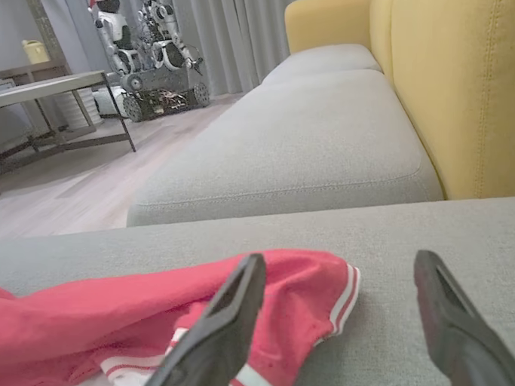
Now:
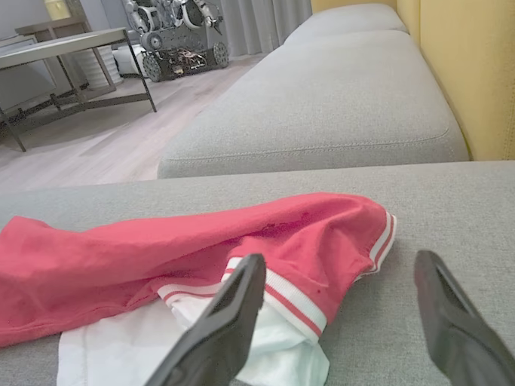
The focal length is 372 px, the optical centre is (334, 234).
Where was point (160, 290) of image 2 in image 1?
[104, 364]
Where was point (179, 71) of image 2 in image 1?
[159, 111]
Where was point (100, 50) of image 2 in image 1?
[80, 92]
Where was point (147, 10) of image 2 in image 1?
[127, 53]
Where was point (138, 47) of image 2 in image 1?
[118, 89]
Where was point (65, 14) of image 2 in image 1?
[45, 58]
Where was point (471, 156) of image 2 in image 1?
[444, 192]
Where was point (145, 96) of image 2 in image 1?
[125, 136]
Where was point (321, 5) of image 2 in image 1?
[298, 46]
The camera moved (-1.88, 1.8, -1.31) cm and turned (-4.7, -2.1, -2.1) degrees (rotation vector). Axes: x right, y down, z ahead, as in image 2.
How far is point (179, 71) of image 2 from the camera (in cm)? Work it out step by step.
Same point in image 1: (159, 111)
Lens distortion: small
Without the rotation = (159, 111) rotated by (4.7, 2.1, 2.1) degrees = (175, 72)
Shift in x = 175 - 179 = -4 px, too small to triangulate
Depth ≈ 305.1 cm
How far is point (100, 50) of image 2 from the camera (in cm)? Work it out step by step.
Same point in image 1: (80, 92)
Lens distortion: small
Without the rotation = (80, 92) rotated by (4.7, 2.1, 2.1) degrees = (97, 51)
Shift in x = 97 - 100 = -3 px, too small to triangulate
Depth ≈ 287.1 cm
